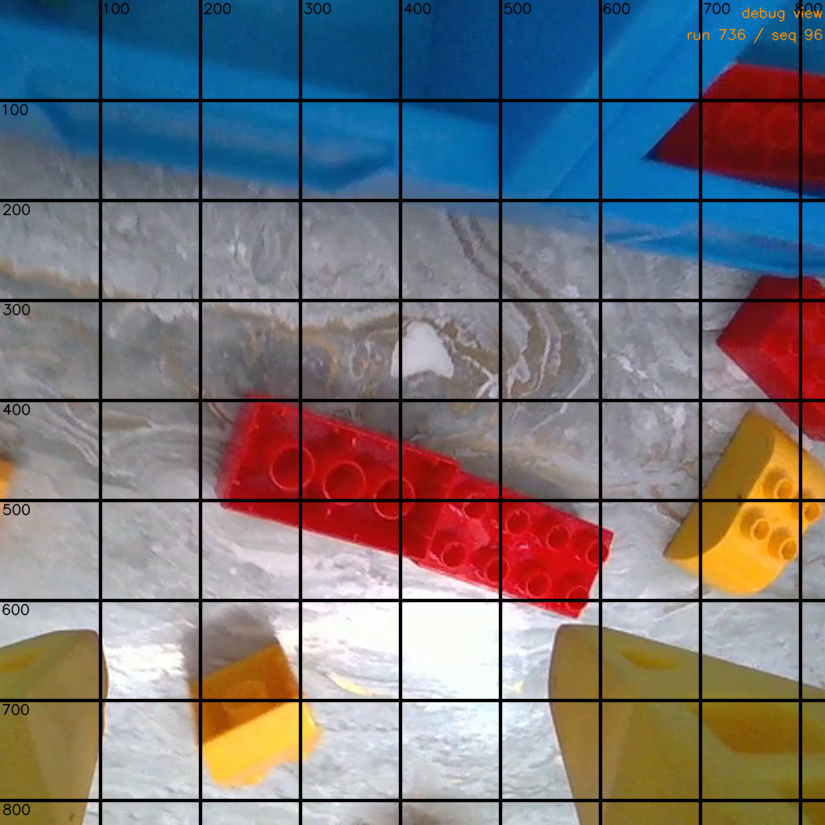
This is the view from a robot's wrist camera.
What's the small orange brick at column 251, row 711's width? 3.2 cm
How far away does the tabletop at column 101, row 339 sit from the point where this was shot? 19.1 cm
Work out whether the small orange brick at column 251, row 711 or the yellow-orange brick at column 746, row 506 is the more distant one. the yellow-orange brick
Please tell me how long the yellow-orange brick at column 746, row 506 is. 5.9 cm
